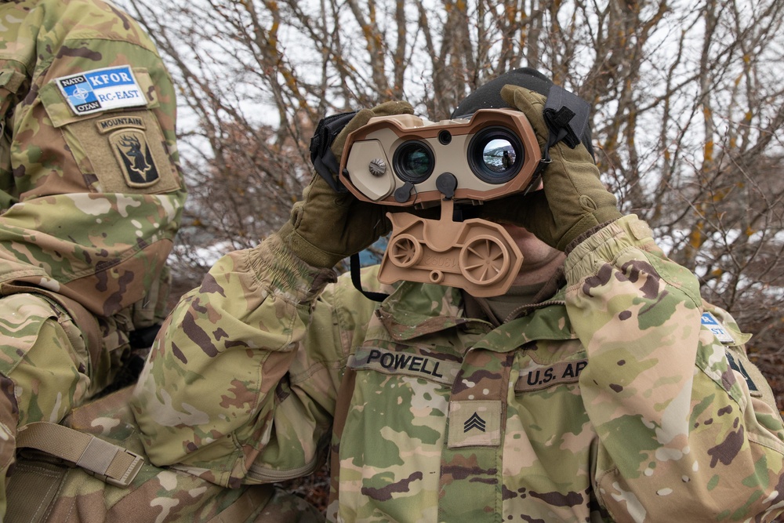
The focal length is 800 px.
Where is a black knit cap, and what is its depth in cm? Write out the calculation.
Position in the image: (497, 102)
Edge pixels: (467, 96), (589, 127)
Span in the image = √((589 - 467)² + (127 - 96)²) = 126 px
Actual span ≈ 14.5 cm
Distance = focal length × actual span / span in the image = 800 × 14.5 / 126 = 92.1 cm
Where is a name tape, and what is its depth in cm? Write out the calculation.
Position in the image: (404, 365)
Edge pixels: (351, 357), (458, 372)
Span in the image = √((458 - 351)² + (372 - 357)²) = 108 px
Actual span ≈ 11.9 cm
Distance = focal length × actual span / span in the image = 800 × 11.9 / 108 = 88.1 cm
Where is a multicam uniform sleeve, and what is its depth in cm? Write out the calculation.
Position in the image: (248, 371)
Edge pixels: (194, 472), (302, 263)
Span in the image = √((302 - 194)² + (472 - 263)²) = 235 px
Actual span ≈ 25.4 cm
Distance = focal length × actual span / span in the image = 800 × 25.4 / 235 = 86.5 cm
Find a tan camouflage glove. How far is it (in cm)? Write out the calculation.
Position in the image: (335, 210)
Edge pixels: (313, 265), (386, 102)
Span in the image = √((386 - 313)² + (265 - 102)²) = 179 px
Actual span ≈ 19.7 cm
Distance = focal length × actual span / span in the image = 800 × 19.7 / 179 = 88.0 cm
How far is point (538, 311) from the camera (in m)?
0.853
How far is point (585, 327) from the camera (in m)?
0.755
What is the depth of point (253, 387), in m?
0.852
